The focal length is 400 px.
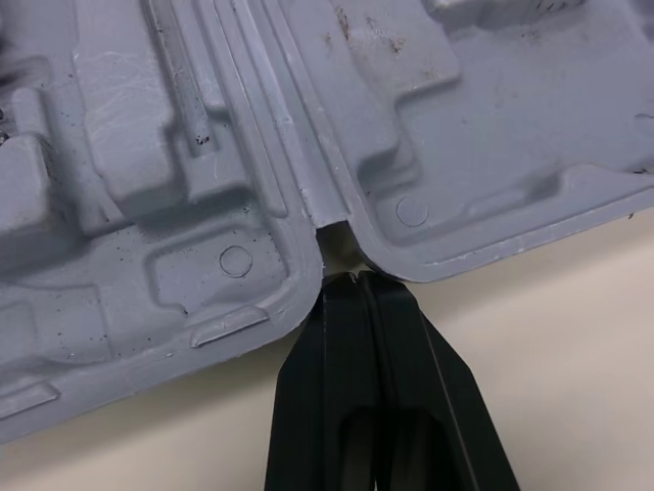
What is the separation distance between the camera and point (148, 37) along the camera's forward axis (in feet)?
0.323

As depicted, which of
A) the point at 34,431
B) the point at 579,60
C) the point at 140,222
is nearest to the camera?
the point at 34,431

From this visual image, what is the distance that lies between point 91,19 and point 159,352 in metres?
0.084

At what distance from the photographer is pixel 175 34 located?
105 millimetres

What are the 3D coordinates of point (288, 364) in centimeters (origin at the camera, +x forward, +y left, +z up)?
(7.1, 0.7, -2.0)

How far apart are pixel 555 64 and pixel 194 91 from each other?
104 millimetres

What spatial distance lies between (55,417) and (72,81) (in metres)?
0.085

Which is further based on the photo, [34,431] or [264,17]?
[264,17]

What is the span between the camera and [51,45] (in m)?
0.112

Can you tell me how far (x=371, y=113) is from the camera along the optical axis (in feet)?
0.311

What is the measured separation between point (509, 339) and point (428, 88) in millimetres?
71

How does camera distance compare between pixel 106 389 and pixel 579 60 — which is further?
pixel 579 60

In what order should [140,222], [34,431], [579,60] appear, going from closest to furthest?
[34,431], [140,222], [579,60]

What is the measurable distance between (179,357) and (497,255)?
2.65 inches

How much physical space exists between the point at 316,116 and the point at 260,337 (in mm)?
51

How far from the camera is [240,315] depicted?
0.253 ft

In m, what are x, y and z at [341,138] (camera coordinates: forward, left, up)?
(0.092, -0.003, 0.026)

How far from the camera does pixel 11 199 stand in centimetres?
8.6

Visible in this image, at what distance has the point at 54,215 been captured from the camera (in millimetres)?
88

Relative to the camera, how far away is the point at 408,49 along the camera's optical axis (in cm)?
11.2

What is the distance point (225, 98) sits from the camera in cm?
9.3

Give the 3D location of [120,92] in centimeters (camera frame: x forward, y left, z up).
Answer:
(9.3, 4.9, 3.7)

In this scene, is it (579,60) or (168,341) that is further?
(579,60)
